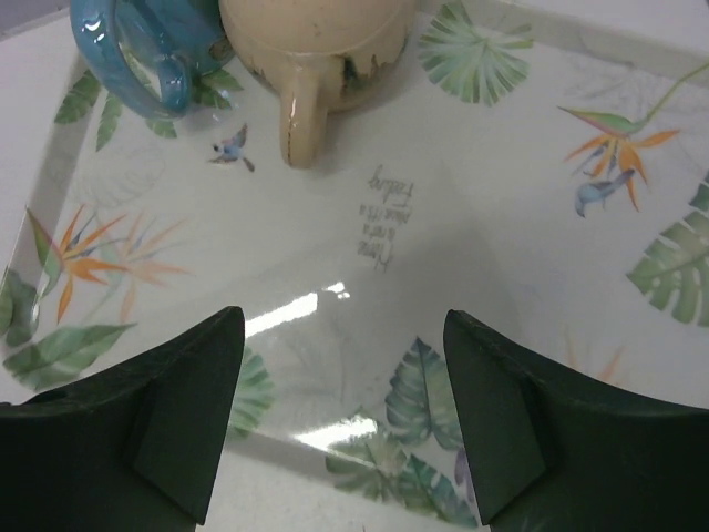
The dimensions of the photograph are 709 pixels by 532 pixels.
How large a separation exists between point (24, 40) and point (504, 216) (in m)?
0.33

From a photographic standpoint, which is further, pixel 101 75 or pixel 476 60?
pixel 476 60

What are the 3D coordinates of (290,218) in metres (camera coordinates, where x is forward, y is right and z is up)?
(0.268, -0.038, 0.028)

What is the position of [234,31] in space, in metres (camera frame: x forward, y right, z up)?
(0.209, -0.057, 0.112)

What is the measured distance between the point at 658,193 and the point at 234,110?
0.27m

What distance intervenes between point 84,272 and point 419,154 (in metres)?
0.22

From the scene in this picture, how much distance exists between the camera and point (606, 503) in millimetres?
61

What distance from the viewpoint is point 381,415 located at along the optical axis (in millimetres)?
261

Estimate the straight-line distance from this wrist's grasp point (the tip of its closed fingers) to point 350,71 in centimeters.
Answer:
12.8

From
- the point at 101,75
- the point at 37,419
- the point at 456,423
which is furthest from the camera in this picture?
the point at 456,423

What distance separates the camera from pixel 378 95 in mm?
271

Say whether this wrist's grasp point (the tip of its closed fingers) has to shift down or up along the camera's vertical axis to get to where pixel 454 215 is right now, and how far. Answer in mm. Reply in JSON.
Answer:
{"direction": "up", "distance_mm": 48}

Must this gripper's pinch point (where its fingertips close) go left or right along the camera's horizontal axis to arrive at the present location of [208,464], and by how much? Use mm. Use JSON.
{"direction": "left", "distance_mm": 34}

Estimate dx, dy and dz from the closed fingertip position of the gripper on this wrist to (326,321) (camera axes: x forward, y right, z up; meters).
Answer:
(0.115, -0.013, -0.016)

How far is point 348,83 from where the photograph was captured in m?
0.22

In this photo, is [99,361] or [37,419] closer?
[37,419]

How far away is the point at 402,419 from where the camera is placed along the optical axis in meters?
0.26

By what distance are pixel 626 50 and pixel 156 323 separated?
1.096 ft

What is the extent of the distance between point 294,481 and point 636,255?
24.9 cm

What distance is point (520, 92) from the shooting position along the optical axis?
0.27 meters

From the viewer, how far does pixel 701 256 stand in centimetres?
26.2

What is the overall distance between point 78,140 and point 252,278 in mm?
142

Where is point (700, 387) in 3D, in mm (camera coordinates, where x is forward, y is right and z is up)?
(258, 208, -73)

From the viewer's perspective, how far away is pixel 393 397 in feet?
0.86

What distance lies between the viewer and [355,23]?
188 millimetres

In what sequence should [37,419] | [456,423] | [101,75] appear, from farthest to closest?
1. [456,423]
2. [101,75]
3. [37,419]

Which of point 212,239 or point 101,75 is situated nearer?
point 101,75
